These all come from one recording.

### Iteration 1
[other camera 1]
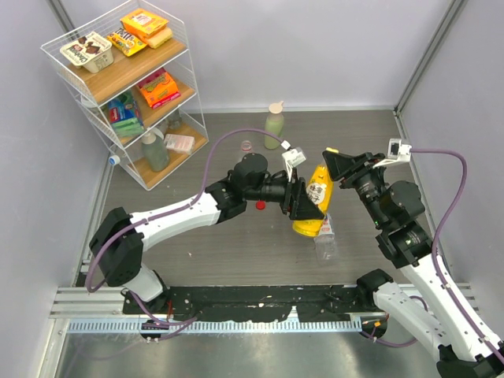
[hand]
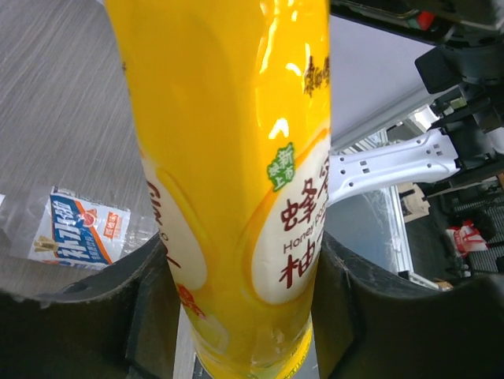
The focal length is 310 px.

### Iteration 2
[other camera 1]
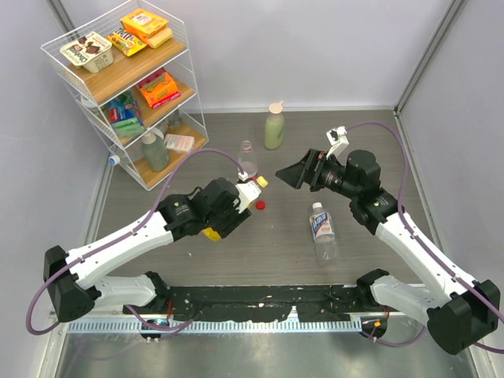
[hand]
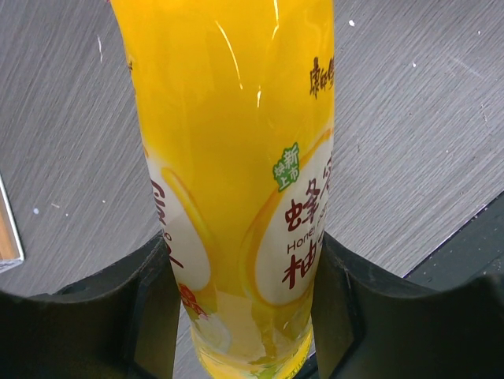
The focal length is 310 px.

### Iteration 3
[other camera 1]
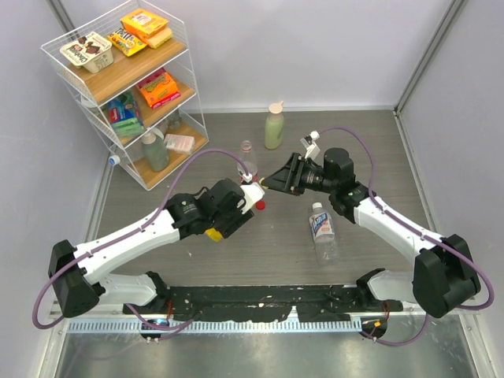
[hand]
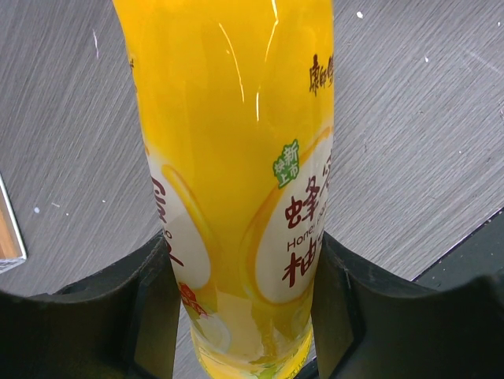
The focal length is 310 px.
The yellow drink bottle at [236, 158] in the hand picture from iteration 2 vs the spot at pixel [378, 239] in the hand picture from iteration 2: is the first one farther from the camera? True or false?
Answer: false
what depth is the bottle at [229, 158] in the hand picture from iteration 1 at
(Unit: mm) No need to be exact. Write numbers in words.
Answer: sixty-four millimetres
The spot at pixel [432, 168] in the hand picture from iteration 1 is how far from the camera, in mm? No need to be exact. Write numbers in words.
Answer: three hundred eighty-four millimetres
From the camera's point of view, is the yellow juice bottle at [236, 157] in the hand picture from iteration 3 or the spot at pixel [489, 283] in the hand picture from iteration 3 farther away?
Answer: the yellow juice bottle at [236, 157] in the hand picture from iteration 3
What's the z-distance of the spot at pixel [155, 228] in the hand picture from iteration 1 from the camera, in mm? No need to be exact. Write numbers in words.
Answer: three hundred eighty-eight millimetres
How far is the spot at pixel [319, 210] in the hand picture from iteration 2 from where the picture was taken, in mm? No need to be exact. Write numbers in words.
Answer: eighty-four millimetres
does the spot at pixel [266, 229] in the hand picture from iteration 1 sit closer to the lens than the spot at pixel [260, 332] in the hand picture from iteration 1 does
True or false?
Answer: true
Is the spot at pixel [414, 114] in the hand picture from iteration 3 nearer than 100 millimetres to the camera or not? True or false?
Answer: false
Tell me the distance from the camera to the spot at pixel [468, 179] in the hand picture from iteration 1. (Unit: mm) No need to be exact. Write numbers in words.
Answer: three hundred ninety-two millimetres
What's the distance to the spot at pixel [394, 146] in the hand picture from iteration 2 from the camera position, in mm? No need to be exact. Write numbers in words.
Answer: two hundred sixty-eight millimetres
